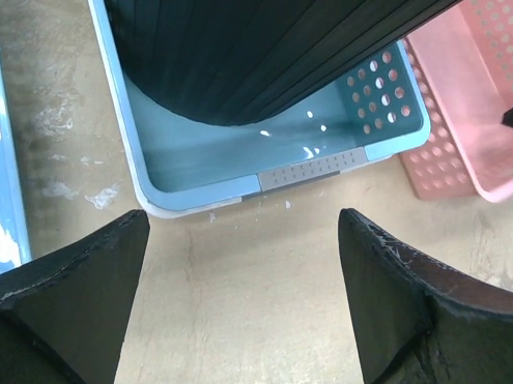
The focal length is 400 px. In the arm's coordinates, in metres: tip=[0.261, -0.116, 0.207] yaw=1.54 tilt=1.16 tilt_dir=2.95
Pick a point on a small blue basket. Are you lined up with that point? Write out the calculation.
Small blue basket: pixel (191, 167)
Going straight down, the gripper lands at: (165, 248)
Offset right in the picture ~ 0.010 m
Offset up in the picture ~ 0.059 m
Picture right, in the arm's axes = (cos(yaw), sin(yaw)) = (cos(1.54), sin(1.54)) = (0.031, 1.000)
Picture up, in the arm's axes = (-sin(yaw), cos(yaw)) = (-1.000, 0.031)
Move = offset right * picture right + offset up * picture up = 0.010 * (0.031, 1.000) + 0.059 * (-1.000, 0.031) = (-0.059, 0.012) m
New position = tip + move = (0.261, -0.116) + (-0.059, 0.012) = (0.202, -0.104) m
Distance to move = sqrt((-0.059)**2 + 0.012**2) = 0.060 m
Lined up (within 0.02 m)? 0.060 >= 0.02, so no
